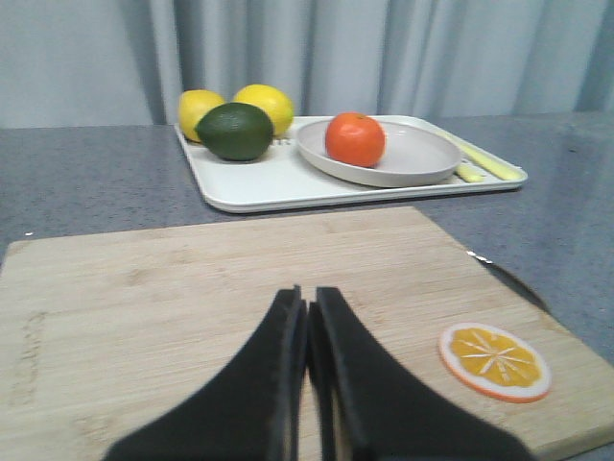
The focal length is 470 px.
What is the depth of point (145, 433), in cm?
6.1
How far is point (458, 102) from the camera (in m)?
0.855
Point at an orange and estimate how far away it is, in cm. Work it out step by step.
Position in the image: (356, 138)
Endpoints: (325, 130), (385, 147)
Apparent size = sqrt((385 - 325)**2 + (147 - 130)**2) = 62 px
Physical size ~ 7.1 cm
Distance = focal length * physical size / apparent size = 470 * 7.1 / 62 = 53.8 cm
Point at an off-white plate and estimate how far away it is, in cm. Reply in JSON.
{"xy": [422, 159], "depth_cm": 60.6}
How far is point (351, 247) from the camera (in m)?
0.369
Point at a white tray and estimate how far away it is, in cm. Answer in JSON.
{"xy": [249, 182], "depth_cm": 49.6}
